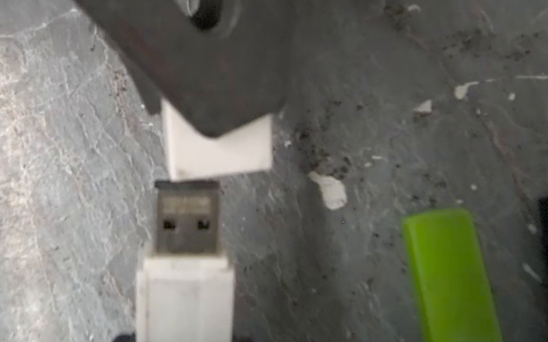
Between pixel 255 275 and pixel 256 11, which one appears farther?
pixel 255 275

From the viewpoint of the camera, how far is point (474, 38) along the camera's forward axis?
6.34 inches

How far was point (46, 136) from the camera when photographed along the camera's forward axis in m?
0.144

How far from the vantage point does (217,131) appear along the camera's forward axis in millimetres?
76

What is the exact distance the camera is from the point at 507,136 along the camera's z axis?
6.38 inches

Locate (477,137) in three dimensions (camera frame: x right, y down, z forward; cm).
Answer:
(6.1, -1.1, 16.1)

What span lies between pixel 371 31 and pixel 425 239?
6.1 centimetres

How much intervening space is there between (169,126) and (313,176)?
84 mm

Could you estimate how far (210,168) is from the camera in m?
0.080

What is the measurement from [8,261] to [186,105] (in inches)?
4.22

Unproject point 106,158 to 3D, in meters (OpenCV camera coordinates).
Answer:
(-0.055, -0.004, 0.146)

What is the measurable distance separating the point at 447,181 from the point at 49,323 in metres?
0.130

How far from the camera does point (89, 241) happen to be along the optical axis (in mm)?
146

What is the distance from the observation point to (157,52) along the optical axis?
0.065m

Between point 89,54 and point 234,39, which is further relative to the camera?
point 89,54

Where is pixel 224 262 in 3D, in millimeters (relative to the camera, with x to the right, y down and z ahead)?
(-10, 16, 92)

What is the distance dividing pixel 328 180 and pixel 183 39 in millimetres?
96

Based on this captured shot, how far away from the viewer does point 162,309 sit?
90mm

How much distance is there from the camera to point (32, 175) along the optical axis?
144 millimetres

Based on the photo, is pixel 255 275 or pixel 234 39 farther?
pixel 255 275

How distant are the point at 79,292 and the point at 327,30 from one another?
0.364ft
